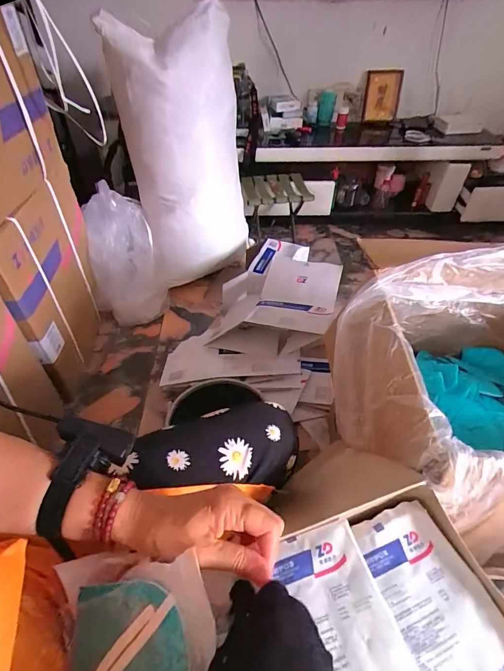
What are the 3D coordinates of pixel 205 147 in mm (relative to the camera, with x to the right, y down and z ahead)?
(-153, -619, 1191)

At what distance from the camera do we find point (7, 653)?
0.672 ft

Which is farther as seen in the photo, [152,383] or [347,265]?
[347,265]

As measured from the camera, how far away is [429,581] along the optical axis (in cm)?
37.2

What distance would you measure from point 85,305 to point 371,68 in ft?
5.478

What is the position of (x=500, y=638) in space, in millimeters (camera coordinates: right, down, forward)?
(238, 291, 340)

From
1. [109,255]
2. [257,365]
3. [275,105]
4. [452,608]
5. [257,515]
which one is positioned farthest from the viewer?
[275,105]

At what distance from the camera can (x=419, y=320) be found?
790 millimetres

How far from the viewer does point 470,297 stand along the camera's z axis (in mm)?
698

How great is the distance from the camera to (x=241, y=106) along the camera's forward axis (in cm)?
141.2

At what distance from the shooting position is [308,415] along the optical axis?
105.9cm

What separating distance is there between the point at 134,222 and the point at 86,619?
122.1 cm

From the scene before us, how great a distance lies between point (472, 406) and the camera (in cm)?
63.1

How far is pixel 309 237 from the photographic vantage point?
177.5 centimetres

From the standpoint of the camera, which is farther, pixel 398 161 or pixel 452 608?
pixel 398 161

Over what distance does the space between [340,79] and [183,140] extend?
97.0 cm

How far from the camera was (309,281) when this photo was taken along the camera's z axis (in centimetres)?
126.8

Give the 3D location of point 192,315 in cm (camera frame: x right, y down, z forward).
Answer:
(-22.7, -7.3, 134.5)

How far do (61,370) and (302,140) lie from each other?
1.315 meters

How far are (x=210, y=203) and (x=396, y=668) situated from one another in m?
1.310

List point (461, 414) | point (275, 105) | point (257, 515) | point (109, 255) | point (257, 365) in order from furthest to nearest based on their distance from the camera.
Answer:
point (275, 105), point (109, 255), point (257, 365), point (461, 414), point (257, 515)

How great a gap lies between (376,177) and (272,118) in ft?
1.958

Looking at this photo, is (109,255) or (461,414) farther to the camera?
(109,255)
